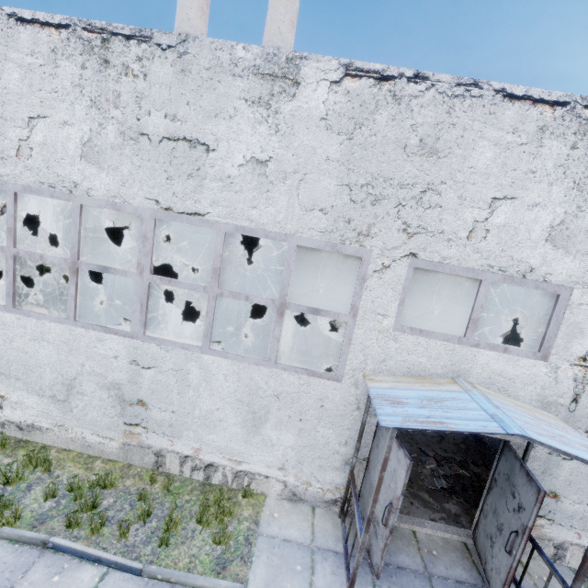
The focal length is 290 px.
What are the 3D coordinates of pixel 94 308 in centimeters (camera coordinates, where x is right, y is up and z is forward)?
(-989, -70, 1455)

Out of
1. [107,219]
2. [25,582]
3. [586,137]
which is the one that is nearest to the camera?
[25,582]

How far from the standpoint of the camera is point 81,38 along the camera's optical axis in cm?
487

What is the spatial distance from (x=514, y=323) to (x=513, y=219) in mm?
5077

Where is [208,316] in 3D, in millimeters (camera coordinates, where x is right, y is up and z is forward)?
(-1607, -421, 5500)

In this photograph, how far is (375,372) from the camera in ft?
17.6

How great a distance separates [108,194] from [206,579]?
20.7ft

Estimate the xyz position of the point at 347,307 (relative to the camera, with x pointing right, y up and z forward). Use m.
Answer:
(4.02, -1.00, 21.98)

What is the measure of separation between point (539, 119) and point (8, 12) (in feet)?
28.7

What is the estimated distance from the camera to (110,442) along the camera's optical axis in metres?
6.08

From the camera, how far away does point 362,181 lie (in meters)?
4.86

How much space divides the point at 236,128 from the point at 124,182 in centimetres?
221

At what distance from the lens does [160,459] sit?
6047mm

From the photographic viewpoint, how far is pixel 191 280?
12.2 meters

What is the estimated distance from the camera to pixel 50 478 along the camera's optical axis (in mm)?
5484

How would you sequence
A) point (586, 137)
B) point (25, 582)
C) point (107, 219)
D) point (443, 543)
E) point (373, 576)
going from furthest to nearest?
point (107, 219)
point (443, 543)
point (373, 576)
point (586, 137)
point (25, 582)

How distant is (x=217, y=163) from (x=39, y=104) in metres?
3.29

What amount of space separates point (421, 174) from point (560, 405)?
4739 millimetres

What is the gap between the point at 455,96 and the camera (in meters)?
4.55

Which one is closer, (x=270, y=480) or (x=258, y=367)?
(x=258, y=367)

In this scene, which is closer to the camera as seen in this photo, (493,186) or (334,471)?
(493,186)

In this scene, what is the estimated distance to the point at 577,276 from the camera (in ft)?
15.8

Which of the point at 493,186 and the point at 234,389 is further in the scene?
the point at 234,389
